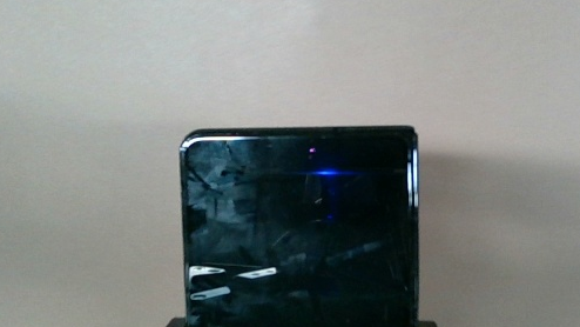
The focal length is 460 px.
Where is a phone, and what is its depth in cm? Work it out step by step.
Location: (302, 215)
Edge pixels: (186, 289), (417, 289)
Size in the image = 417 − 186 = 231 px
True size ≈ 6.7 cm
Depth = focal length × true size ÷ size in the image = 460 × 6.7 ÷ 231 = 13.3 cm
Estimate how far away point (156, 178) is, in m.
0.256
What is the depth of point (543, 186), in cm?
24.9
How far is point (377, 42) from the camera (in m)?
0.238
